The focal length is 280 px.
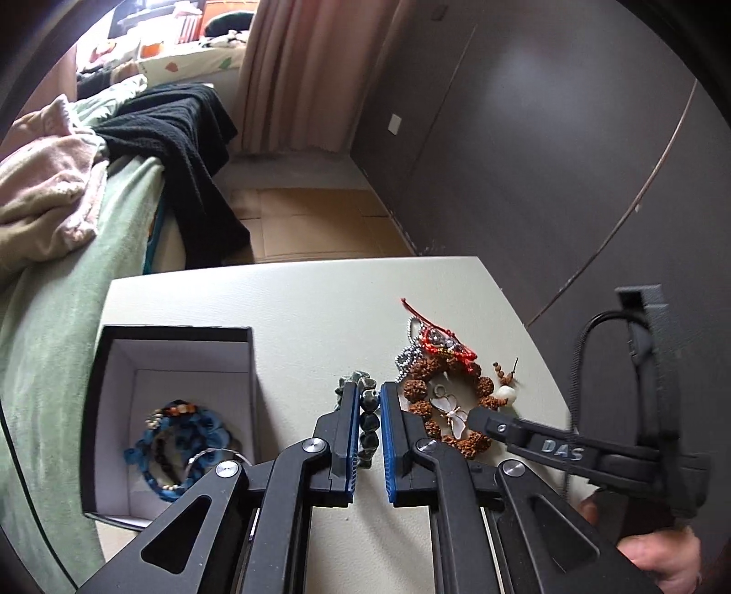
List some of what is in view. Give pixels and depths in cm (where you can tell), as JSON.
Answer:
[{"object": "dark wall", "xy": [526, 137], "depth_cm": 52.0}, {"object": "bed", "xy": [60, 283]}, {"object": "open black box", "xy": [176, 331], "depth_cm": 13.3}, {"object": "black knitted throw", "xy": [183, 137], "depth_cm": 42.3}, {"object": "pinkish curtain", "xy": [297, 73]}]

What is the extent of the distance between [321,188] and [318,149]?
1.283ft

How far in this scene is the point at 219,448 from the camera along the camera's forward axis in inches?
5.37

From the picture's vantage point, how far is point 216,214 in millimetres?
614

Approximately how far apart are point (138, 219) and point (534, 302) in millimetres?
810

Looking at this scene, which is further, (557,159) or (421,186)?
(421,186)

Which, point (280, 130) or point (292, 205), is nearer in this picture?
point (292, 205)

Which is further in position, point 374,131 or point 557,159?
point 374,131

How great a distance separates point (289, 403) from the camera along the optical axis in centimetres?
18.3

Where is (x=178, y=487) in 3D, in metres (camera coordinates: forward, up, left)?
(0.113, -0.098, 0.109)

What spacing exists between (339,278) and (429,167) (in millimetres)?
839

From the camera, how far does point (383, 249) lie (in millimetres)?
1015

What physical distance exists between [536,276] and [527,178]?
248mm

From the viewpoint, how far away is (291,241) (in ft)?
3.009

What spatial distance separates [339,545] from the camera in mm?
132

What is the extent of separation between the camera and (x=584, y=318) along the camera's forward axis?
18.94 inches

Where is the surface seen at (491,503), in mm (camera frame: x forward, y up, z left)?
(61, -52, -35)

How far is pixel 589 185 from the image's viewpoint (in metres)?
0.408
